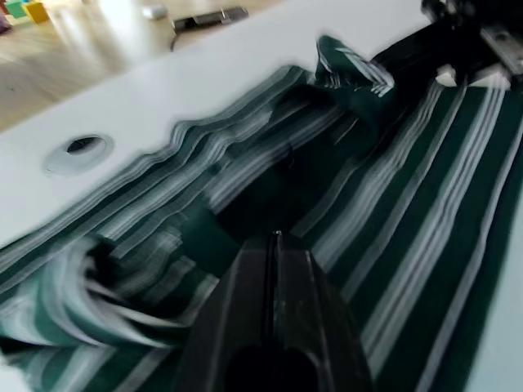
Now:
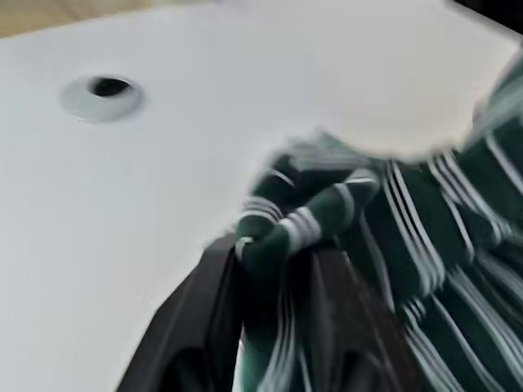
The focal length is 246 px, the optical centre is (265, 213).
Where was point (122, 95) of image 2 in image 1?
[91, 146]
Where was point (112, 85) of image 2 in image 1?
[83, 140]
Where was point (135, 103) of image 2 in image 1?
[102, 149]
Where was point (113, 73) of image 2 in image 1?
[85, 131]
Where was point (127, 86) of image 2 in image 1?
[95, 138]
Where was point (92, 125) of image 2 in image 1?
[69, 177]
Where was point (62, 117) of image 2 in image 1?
[44, 178]
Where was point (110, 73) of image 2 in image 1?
[82, 132]
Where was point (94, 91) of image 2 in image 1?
[69, 150]
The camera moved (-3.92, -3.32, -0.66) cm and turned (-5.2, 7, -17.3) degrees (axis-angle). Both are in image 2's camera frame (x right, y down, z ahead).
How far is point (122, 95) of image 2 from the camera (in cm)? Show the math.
Match in image 1: (91, 146)
Lens distortion: small
Corrected for the turn = (91, 146) rotated by (5.2, -7, 17.3) degrees = (70, 52)
Parallax in x = 70 − 122 = -52 px
Pixels from centre = 70 − 265 = -195 px
Depth = (focal length × move right − pixels from centre × move ahead) / parallax = (246 × (-3.92) − (-195) × (-0.66)) / (-52) = (-964.32 − 128.7) / (-52) = -1093.02 / (-52) = 21.0 cm
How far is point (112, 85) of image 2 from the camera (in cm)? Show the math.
Match in image 1: (83, 140)
Lens distortion: small
Corrected for the turn = (83, 140) rotated by (5.2, -7, 17.3) degrees = (62, 42)
Parallax in x = 62 − 112 = -50 px
Pixels from centre = 62 − 265 = -203 px
Depth = (focal length × move right − pixels from centre × move ahead) / parallax = (246 × (-3.92) − (-203) × (-0.66)) / (-50) = (-964.32 − 133.98) / (-50) = -1098.3 / (-50) = 22.0 cm
